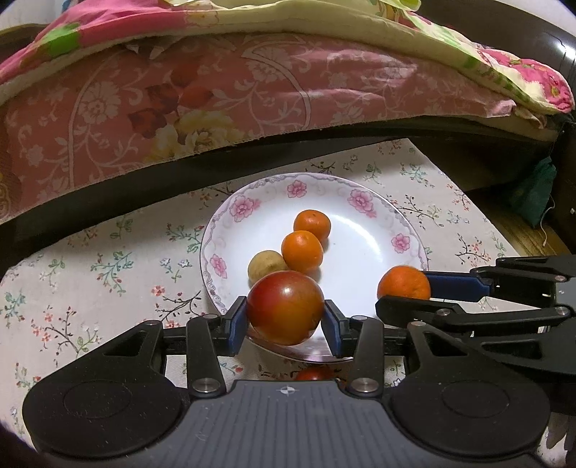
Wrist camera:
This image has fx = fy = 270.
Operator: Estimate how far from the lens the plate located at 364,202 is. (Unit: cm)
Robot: 25.7
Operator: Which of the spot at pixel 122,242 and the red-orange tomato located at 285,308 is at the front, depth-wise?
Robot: red-orange tomato located at 285,308
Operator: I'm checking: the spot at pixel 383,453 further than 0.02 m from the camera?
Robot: yep
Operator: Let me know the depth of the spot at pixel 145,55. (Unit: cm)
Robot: 17.0
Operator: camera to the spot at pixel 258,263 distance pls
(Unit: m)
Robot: 0.197
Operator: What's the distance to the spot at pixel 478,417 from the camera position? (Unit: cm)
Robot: 3.8
